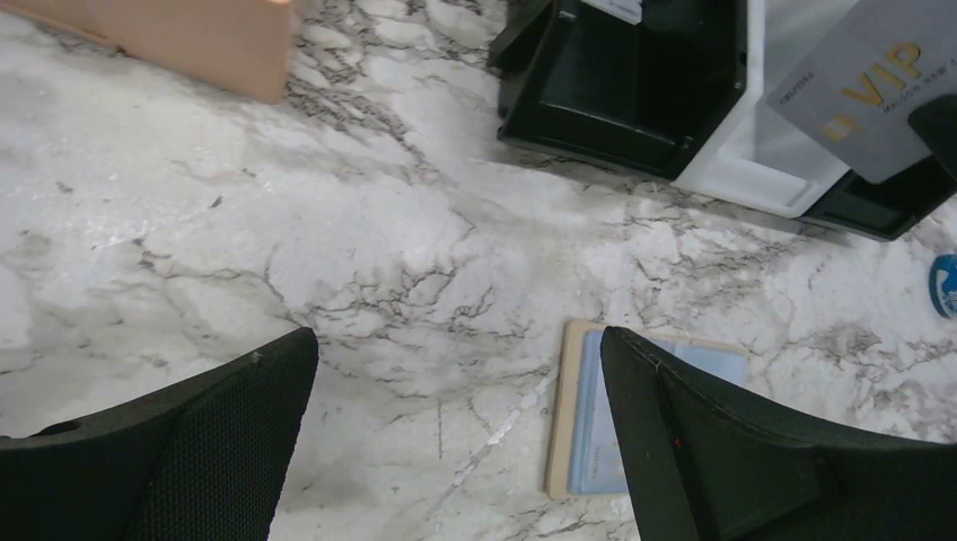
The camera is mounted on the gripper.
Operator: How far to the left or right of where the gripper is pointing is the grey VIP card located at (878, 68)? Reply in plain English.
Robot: The TCP must translate sideways to align with the grey VIP card located at (878, 68), by 13.6 cm right.
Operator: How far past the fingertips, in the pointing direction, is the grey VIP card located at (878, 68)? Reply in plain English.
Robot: In the gripper's forward direction, the gap from the tips to the grey VIP card located at (878, 68) measures 7.0 cm.
